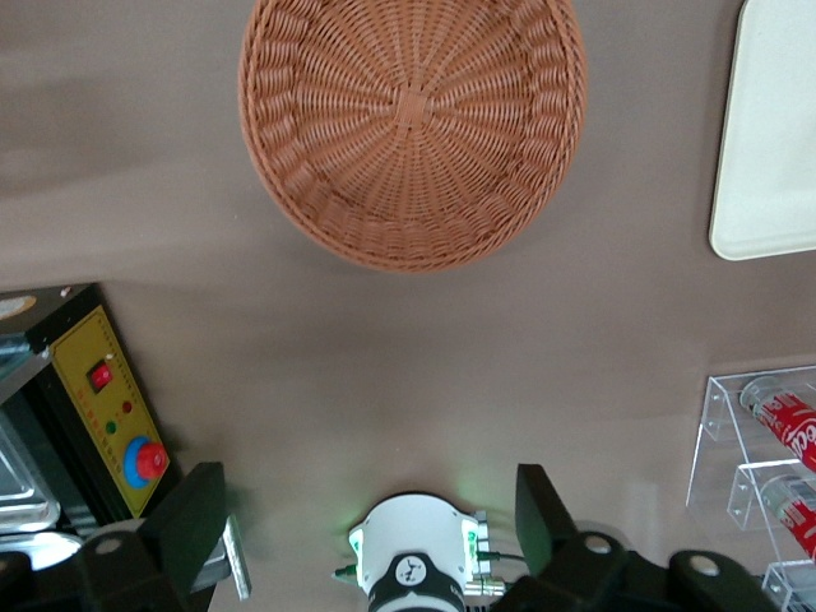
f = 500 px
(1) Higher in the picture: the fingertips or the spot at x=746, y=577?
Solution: The fingertips.
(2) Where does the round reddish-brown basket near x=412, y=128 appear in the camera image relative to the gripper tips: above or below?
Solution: Above.
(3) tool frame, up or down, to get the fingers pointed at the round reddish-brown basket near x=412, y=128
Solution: Up.
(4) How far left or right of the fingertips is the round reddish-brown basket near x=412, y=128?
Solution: Right: 1.5 centimeters.
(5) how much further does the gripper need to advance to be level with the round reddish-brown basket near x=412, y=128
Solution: ~33.3 centimeters.
